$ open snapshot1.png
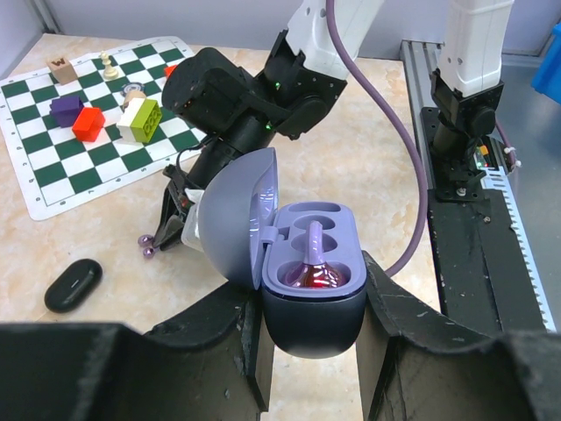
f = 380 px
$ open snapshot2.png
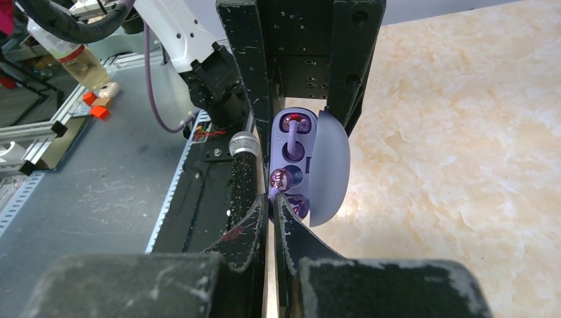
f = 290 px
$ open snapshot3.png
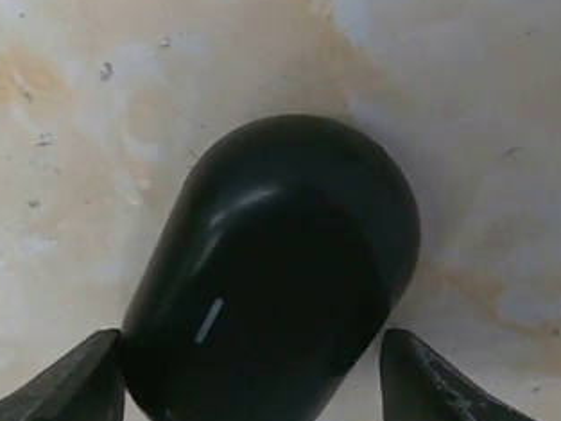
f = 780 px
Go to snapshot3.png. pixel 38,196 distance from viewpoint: 144mm
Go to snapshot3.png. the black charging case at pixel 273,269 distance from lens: 121mm
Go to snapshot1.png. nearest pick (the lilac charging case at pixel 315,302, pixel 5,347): pixel 5,347
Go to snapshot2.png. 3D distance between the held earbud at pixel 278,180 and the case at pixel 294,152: 20mm
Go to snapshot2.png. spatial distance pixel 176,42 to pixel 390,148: 348mm
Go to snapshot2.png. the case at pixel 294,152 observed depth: 159mm
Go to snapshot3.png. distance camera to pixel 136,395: 136mm
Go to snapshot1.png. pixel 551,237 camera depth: 485mm
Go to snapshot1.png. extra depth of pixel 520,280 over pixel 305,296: 363mm
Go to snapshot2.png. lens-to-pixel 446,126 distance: 428mm
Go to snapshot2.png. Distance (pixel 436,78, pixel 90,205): 659mm
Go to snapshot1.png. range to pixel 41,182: 557mm
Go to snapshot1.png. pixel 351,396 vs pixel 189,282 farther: pixel 189,282
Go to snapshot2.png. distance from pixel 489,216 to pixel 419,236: 86mm
